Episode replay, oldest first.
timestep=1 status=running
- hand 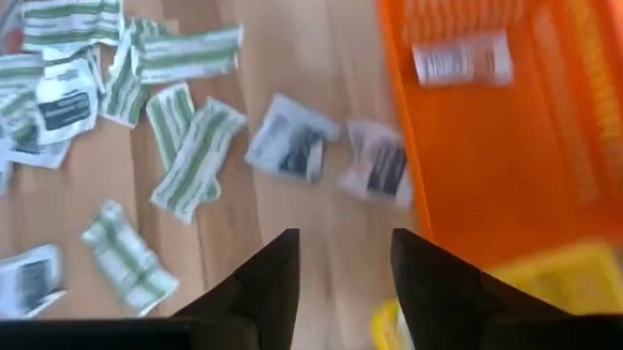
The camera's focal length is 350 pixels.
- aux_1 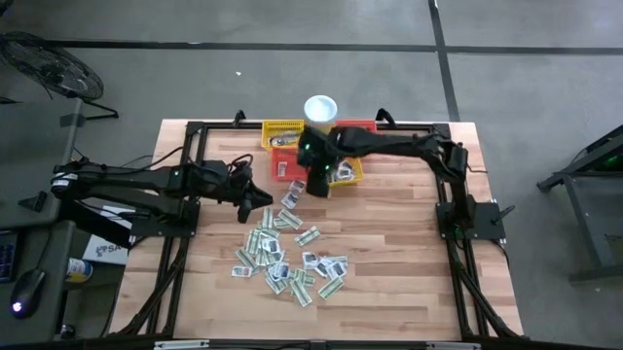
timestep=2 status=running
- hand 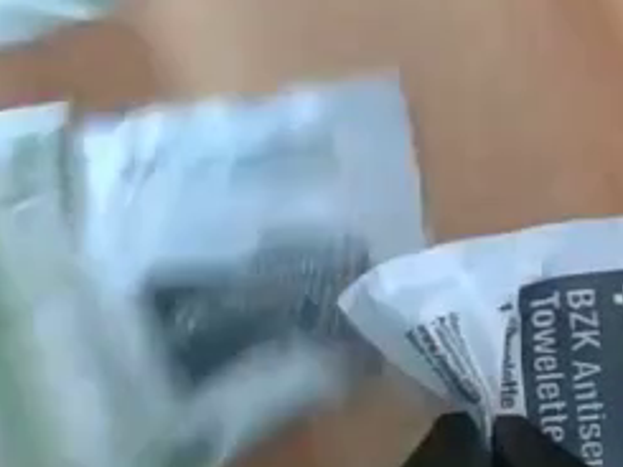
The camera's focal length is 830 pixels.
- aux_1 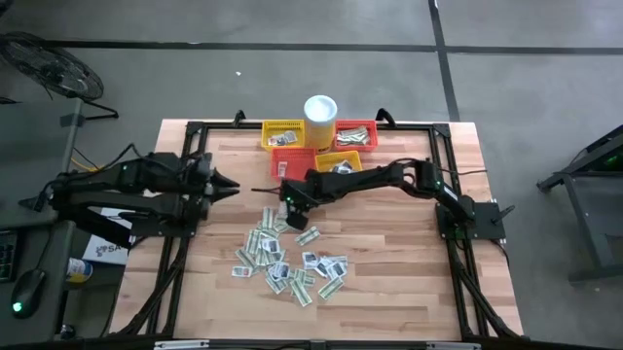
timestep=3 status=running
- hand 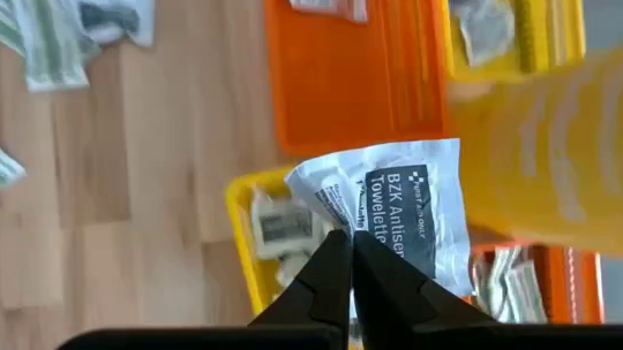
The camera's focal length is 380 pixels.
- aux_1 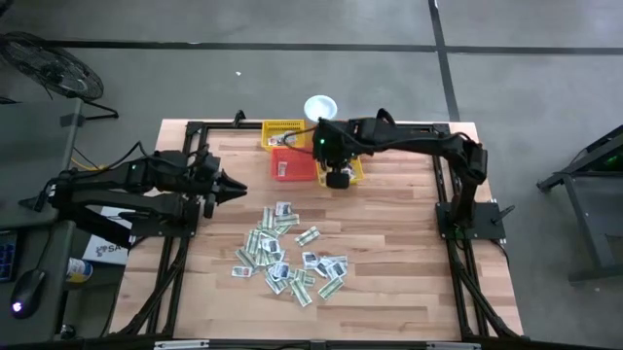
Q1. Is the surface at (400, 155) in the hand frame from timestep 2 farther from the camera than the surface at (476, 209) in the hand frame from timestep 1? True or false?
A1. False.

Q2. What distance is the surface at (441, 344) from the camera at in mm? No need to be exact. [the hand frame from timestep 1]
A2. Approximately 72mm.

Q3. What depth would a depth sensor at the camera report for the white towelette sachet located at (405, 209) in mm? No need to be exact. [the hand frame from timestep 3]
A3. Approximately 112mm.

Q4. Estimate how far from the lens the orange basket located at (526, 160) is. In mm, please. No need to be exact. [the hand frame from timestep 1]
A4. Approximately 214mm.

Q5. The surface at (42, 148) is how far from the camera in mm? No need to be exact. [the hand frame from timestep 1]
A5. Approximately 254mm.

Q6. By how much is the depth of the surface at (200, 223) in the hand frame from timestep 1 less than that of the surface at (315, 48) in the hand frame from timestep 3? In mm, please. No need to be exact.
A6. 43mm.

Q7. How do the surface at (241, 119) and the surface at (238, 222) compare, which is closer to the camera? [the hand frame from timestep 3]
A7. The surface at (238, 222).

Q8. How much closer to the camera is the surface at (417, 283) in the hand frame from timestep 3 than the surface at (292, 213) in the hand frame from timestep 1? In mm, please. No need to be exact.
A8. 161mm.

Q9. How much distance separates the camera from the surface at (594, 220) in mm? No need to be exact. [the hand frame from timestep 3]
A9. Approximately 157mm.

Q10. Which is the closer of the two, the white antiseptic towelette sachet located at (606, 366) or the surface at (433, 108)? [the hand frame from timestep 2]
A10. The white antiseptic towelette sachet located at (606, 366).

